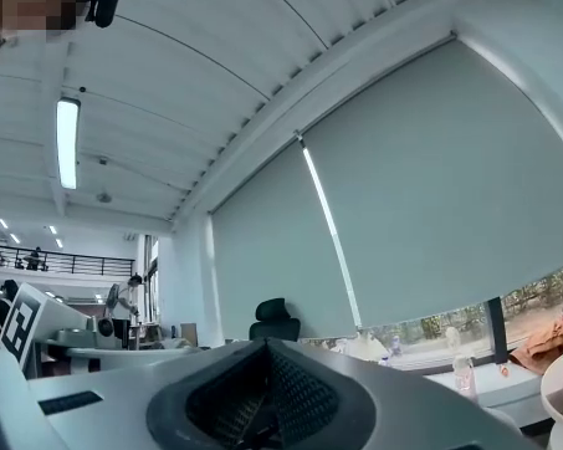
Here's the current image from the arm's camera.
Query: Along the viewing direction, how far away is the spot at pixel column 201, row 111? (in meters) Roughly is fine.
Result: 1.70 m.
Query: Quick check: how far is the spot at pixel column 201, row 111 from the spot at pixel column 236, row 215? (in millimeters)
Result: 1236 mm.
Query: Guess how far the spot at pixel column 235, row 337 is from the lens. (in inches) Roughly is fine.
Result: 74 in.
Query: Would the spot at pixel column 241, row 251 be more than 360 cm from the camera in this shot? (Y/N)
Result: N.
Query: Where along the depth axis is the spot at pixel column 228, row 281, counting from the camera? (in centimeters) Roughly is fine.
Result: 216 cm.
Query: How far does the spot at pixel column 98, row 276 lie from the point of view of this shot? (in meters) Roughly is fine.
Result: 4.06 m.
